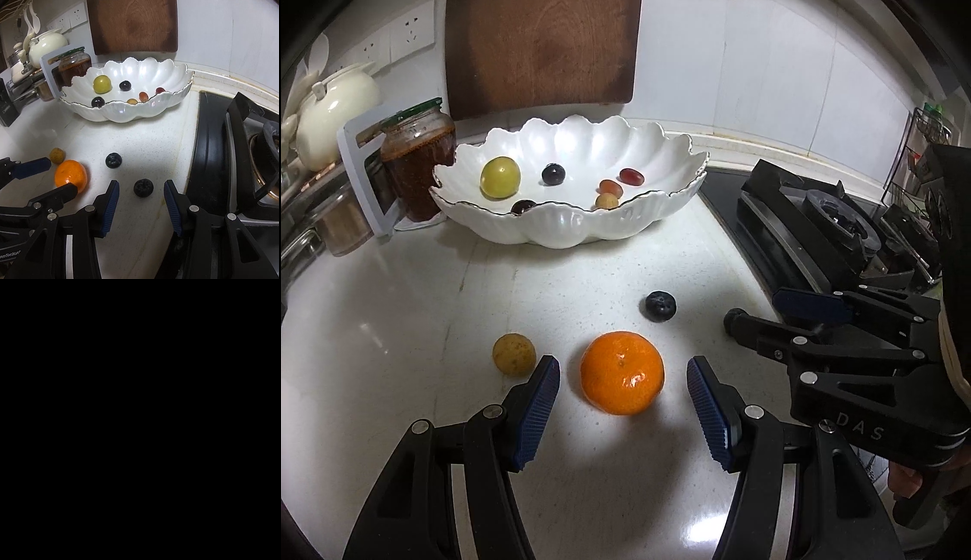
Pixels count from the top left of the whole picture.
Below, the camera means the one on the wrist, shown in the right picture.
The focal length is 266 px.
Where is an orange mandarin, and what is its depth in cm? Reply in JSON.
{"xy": [622, 372], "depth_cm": 12.3}
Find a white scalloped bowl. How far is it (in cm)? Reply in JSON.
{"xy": [557, 228], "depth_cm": 16.6}
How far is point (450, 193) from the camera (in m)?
0.204
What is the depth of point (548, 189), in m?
0.286
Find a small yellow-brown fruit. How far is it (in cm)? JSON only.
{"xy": [514, 354], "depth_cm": 13.8}
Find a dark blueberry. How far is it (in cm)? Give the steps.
Position in the image: (660, 306)
Opposite edges: (646, 297), (672, 316)
Size in the image = sqrt((672 - 646)**2 + (316 - 297)**2) = 32 px
Actual size ~ 2.3 cm
Distance from the camera = focal length * actual size / size in the image = 266 * 2.3 / 32 = 19.1 cm
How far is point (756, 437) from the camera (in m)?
0.062
